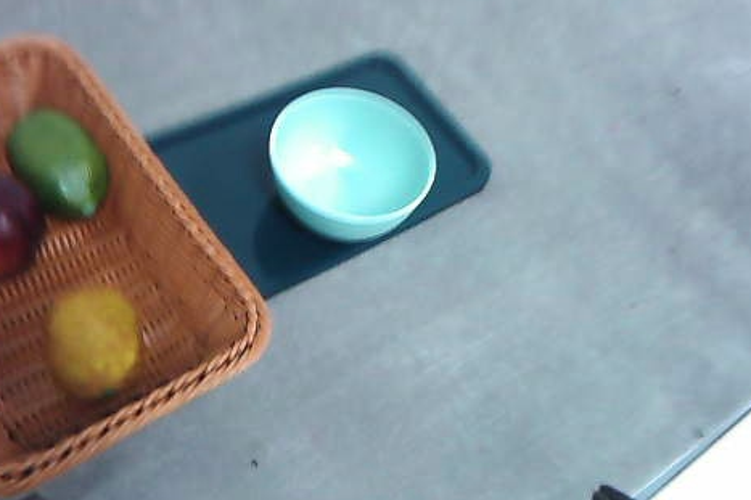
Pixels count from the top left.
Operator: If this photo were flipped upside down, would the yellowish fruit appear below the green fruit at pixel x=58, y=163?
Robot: no
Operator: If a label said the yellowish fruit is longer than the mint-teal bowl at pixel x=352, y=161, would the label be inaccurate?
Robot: yes
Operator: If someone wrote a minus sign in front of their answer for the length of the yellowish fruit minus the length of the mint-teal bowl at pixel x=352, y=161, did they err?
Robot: no
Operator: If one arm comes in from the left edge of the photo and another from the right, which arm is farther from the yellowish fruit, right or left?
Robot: right
